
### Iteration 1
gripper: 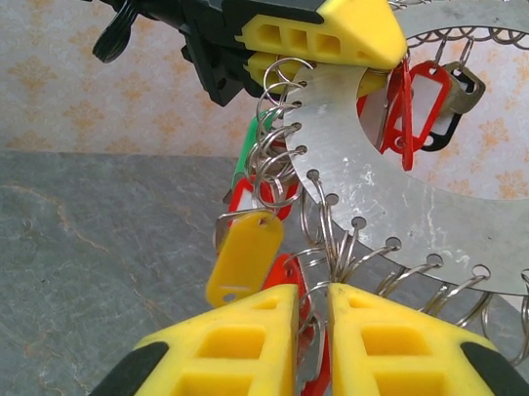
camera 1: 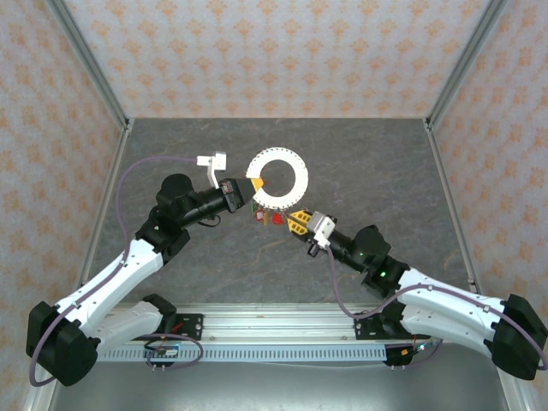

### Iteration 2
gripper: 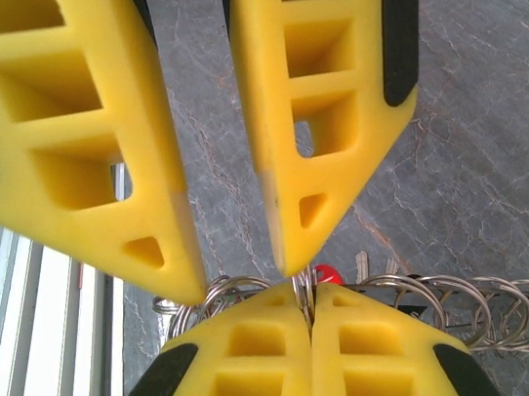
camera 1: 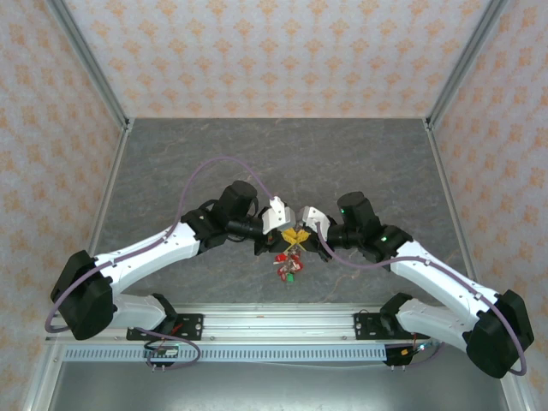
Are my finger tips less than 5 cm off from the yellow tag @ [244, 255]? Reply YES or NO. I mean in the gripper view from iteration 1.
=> NO
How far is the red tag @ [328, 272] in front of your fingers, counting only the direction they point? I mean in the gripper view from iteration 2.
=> Looking down the gripper's axis, the fingertips are behind the red tag @ [328, 272] by 12.4 cm.
